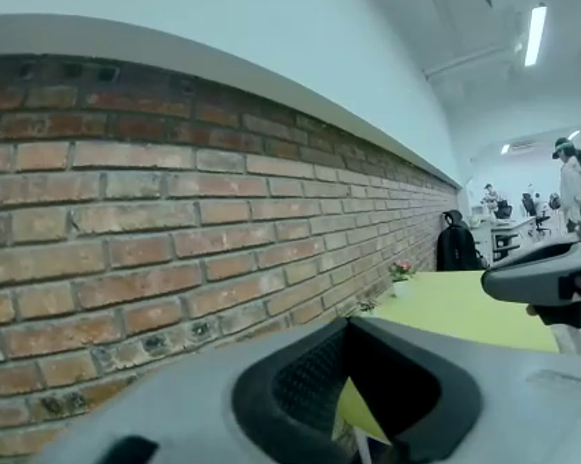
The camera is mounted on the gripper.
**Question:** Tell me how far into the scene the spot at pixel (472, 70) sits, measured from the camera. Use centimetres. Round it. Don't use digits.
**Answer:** One hundred seventy-three centimetres.

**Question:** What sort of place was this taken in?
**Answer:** It looks like a bright indoor workspace or lab with white walls and ceiling lights.

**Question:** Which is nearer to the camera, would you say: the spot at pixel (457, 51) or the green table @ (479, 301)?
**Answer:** The green table @ (479, 301).

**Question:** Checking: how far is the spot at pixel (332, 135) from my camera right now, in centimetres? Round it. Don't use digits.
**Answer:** Seventy-two centimetres.

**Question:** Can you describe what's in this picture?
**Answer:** A gripper is in the foreground beside a brick wall, with a yellow-green table holding a small potted plant, a black backpack, and people in a white room in the background.

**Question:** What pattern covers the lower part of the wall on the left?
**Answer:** Rows of bricks with mortar lines

